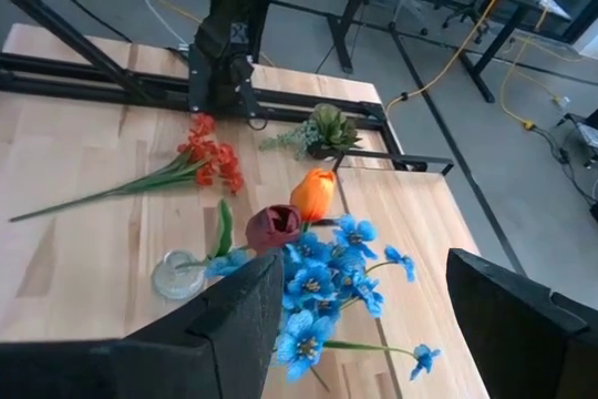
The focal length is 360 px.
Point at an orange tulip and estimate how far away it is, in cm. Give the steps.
Position in the image: (315, 193)
Opposite edges: (307, 220), (318, 167)
Size in pixels = √((318 - 307)² + (220 - 167)²) = 54 px
Physical size ≈ 4.3 cm
Distance = focal length × physical size / size in pixels = 360 × 4.3 / 54 = 28.7 cm
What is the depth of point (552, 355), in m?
0.062
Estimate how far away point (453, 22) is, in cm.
371.5
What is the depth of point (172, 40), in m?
2.109
